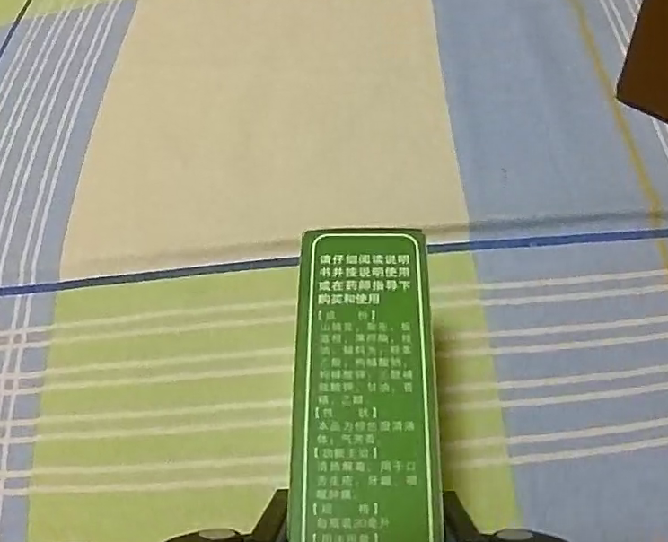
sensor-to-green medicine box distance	134 mm
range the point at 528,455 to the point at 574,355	37 mm
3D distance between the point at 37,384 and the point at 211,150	108 mm
